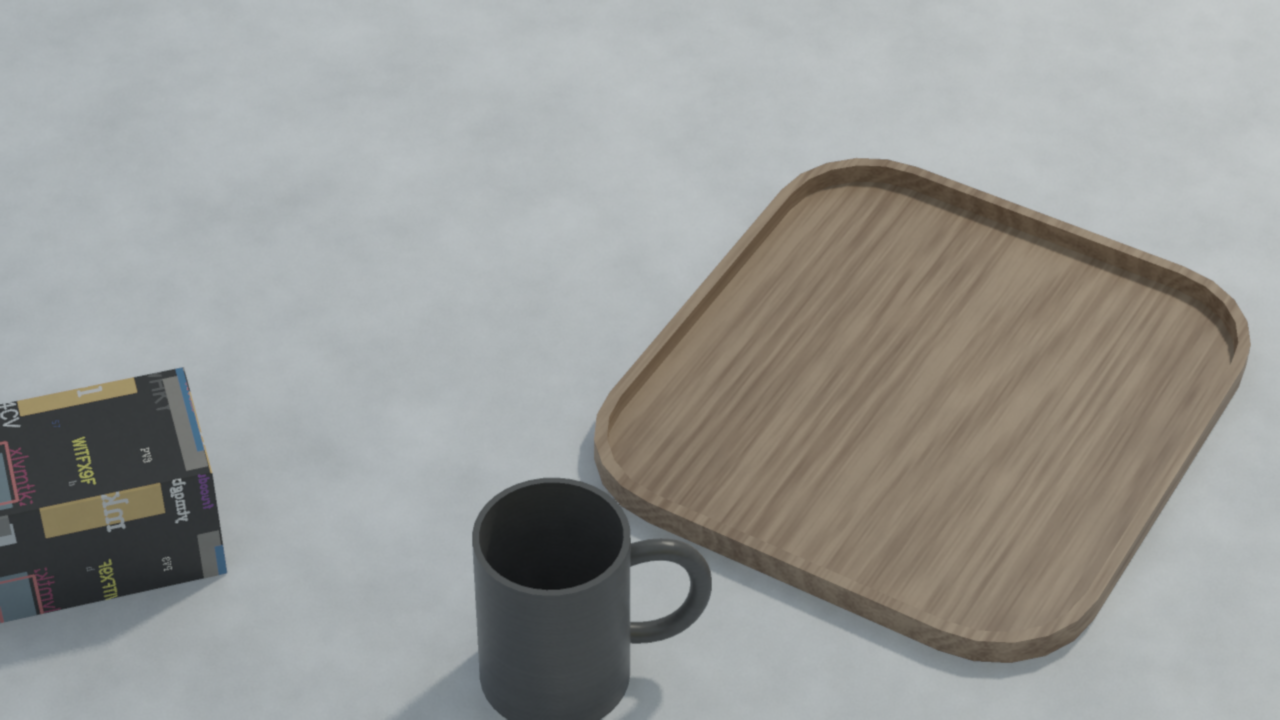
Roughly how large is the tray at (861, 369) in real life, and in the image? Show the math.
Actual span ≈ 26.3 cm
Edges: (691, 295), (1165, 504)
Span in the image = √((1165 − 691)² + (504 − 295)²) = 518 px
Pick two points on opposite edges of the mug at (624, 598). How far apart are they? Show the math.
Actual span ≈ 10.7 cm
Edges: (475, 598), (709, 598)
Span in the image = 709 − 475 = 234 px
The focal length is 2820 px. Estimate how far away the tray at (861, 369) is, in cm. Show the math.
Distance = focal length × actual span ÷ span in the image = 2820 × 26.3 ÷ 518 = 143.2 cm
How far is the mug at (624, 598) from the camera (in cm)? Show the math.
Distance = focal length × actual span ÷ span in the image = 2820 × 10.7 ÷ 234 = 128.9 cm
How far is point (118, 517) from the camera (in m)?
1.270
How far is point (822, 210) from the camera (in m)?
1.498
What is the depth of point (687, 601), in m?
1.252
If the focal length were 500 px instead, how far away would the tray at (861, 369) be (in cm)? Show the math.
Distance = focal length × actual span ÷ span in the image = 500 × 26.3 ÷ 518 = 25.4 cm
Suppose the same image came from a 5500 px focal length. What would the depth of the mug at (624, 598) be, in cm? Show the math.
Distance = focal length × actual span ÷ span in the image = 5500 × 10.7 ÷ 234 = 251.5 cm
